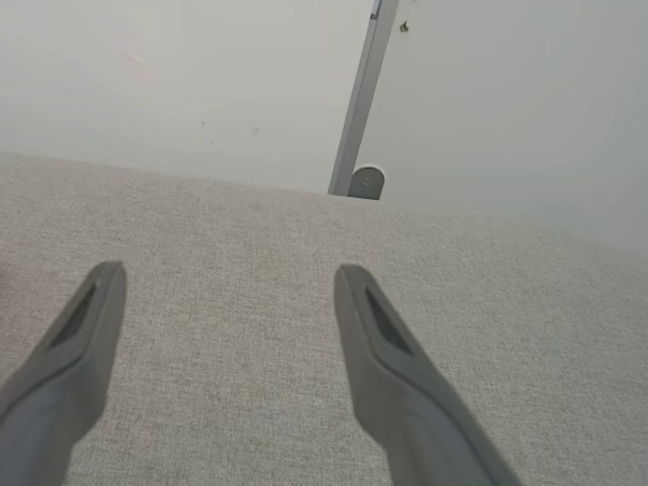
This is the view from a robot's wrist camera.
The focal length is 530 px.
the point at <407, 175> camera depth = 73 centimeters
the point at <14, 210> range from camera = 32 centimeters
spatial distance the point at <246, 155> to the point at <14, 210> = 35 centimeters
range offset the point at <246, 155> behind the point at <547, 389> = 32 centimeters
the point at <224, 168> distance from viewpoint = 64 centimeters
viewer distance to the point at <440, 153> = 71 centimeters
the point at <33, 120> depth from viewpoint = 57 centimeters
